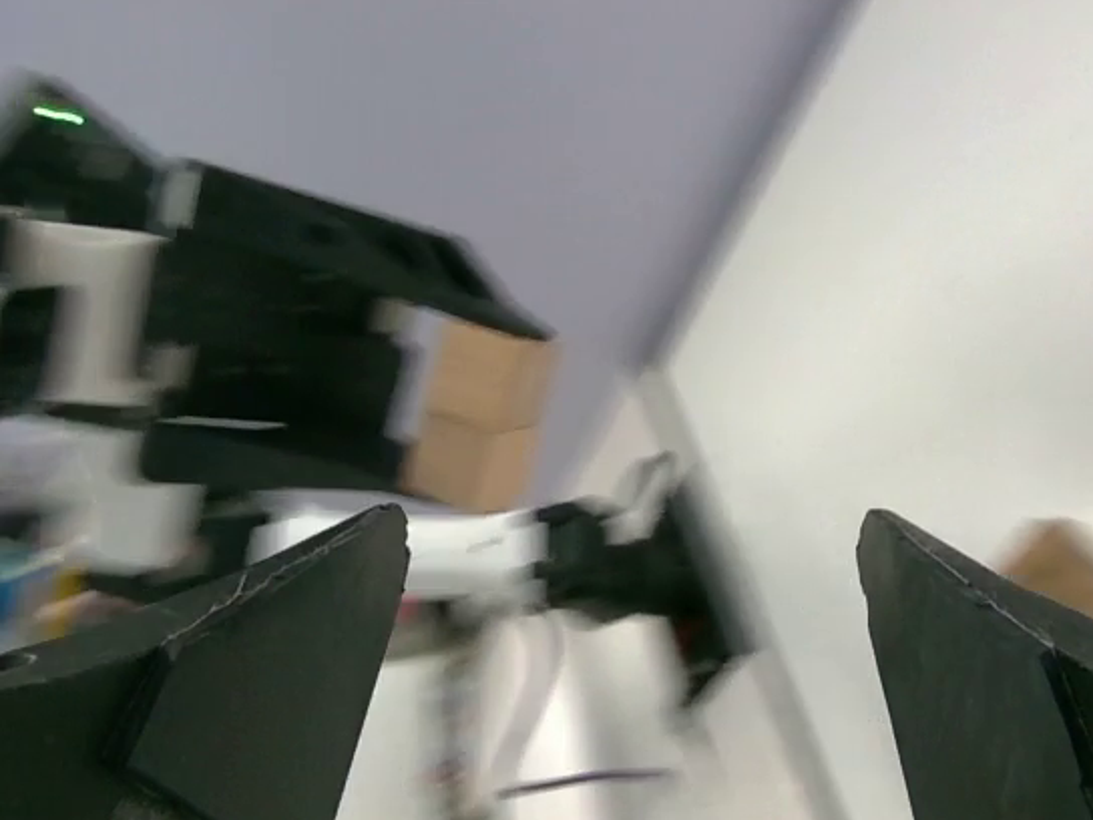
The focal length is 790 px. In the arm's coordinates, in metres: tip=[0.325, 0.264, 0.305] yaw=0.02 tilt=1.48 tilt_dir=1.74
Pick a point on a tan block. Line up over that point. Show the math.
Tan block: at (471, 469)
Where the gripper would land: right of the picture
Gap right in the picture: about -0.107 m
Gap up in the picture: about 0.057 m
Picture right, in the arm's axes = (cos(yaw), sin(yaw)) = (cos(0.02), sin(0.02)) = (1.000, 0.020)
Picture up, in the arm's axes = (-sin(yaw), cos(yaw)) = (-0.020, 1.000)
Move = gap right * picture right + gap up * picture up = -0.107 * (1.000, 0.020) + 0.057 * (-0.020, 1.000) = (-0.108, 0.055) m
Target = tip + move = (0.325, 0.264) + (-0.108, 0.055) = (0.217, 0.319) m
Distance to move = sqrt((-0.108)^2 + 0.055^2) = 0.121 m
Lined up before the move (within 0.02 m)? 0.121 >= 0.02, so no
